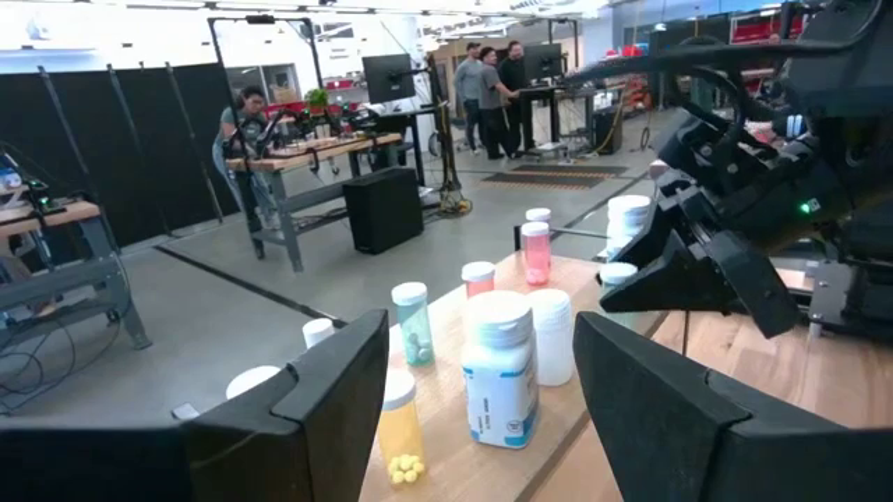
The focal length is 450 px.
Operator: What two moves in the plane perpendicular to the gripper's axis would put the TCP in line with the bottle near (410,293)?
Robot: Left: 0.040 m; down: 0.088 m
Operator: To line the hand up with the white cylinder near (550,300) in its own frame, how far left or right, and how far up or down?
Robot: Right: 0.057 m; down: 0.077 m
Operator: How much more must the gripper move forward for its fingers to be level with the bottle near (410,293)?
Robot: 0.213 m
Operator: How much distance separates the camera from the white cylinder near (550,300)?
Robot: 0.303 m
